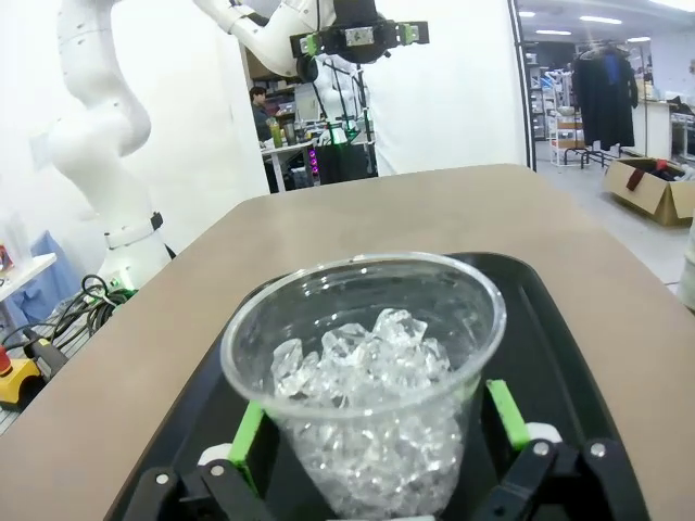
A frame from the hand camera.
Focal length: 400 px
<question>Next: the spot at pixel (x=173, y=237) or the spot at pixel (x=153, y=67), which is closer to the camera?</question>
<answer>The spot at pixel (x=153, y=67).</answer>
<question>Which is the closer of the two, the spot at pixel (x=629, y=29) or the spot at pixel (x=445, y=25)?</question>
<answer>The spot at pixel (x=445, y=25).</answer>
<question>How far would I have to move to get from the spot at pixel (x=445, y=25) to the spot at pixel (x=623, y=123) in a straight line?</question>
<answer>About 3.34 metres.</answer>
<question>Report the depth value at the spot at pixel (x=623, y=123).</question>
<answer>About 3.48 metres.</answer>
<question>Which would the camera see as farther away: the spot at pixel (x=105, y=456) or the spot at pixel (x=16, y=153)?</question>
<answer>The spot at pixel (x=16, y=153).</answer>
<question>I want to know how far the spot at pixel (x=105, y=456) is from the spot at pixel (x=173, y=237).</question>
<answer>About 1.75 metres.</answer>
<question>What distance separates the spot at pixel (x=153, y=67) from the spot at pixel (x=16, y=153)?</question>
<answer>About 1.17 metres.</answer>
